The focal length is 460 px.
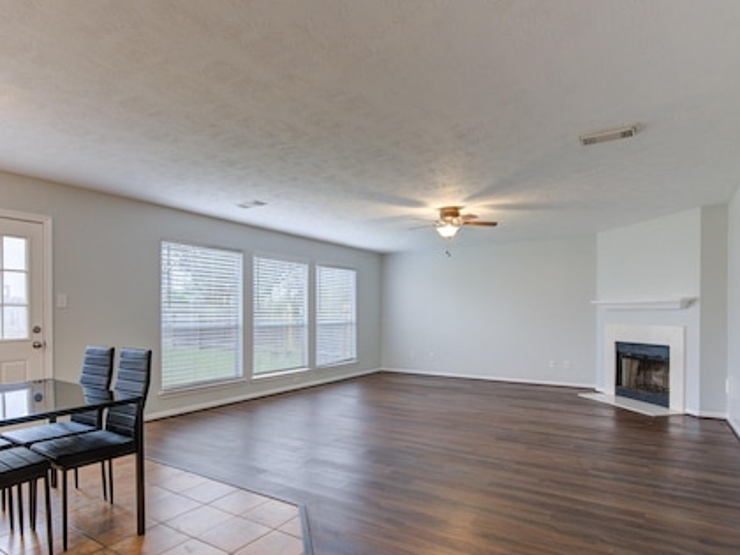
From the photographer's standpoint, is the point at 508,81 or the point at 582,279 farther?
the point at 582,279

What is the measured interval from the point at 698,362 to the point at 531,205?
2.70 meters

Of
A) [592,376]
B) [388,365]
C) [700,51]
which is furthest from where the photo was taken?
[388,365]

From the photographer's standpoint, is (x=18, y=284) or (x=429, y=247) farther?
(x=429, y=247)

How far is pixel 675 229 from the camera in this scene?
5.74 meters

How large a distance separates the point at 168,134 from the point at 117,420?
6.39ft

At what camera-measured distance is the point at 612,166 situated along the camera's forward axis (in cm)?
391

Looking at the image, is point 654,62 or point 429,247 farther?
point 429,247

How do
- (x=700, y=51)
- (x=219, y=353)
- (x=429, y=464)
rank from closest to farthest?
(x=700, y=51) < (x=429, y=464) < (x=219, y=353)

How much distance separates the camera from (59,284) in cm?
440

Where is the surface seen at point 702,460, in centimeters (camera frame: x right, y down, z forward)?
(276, 154, 374)

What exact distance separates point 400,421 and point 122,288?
3.41 meters

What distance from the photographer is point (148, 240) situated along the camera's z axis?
5.23m

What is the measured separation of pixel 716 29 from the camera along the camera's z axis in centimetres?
207

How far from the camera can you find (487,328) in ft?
27.2

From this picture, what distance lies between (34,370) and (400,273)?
21.2ft

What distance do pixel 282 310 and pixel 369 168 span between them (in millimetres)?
3795

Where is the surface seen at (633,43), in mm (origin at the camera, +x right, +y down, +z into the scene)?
(1187, -1045, 2171)

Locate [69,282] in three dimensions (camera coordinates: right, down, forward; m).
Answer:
(-2.95, 0.07, 4.49)

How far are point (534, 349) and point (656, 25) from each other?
6.37m

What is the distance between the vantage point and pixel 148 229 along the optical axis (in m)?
5.24

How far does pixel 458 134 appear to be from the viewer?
3.20 meters

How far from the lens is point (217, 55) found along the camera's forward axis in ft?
7.44
